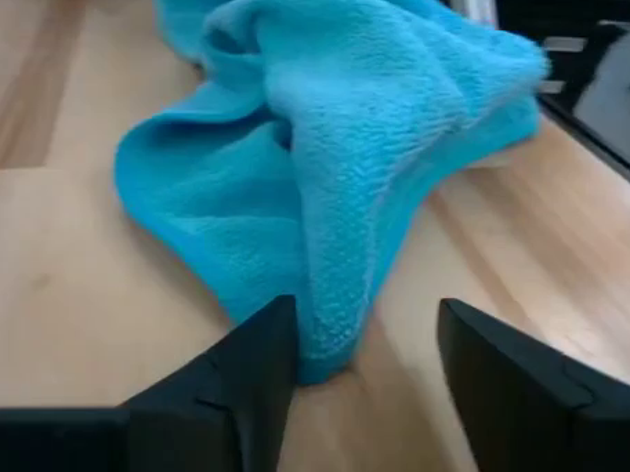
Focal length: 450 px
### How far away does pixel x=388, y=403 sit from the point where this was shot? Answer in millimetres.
100 millimetres

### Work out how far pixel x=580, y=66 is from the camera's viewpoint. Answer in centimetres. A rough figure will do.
44 centimetres

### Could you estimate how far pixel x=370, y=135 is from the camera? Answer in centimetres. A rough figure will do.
11 centimetres

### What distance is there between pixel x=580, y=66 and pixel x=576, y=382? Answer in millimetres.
483 millimetres

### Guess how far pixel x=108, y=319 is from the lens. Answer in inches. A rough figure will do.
4 inches

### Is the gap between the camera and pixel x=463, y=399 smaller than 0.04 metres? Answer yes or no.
no

